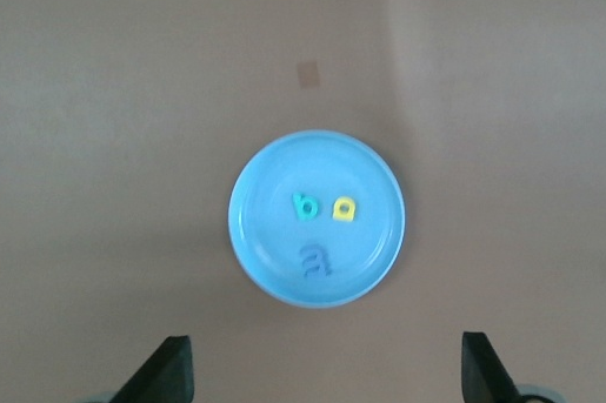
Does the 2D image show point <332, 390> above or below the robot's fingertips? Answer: Below
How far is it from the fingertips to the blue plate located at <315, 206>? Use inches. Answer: About 14.3 in
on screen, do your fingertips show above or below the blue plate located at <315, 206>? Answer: Below
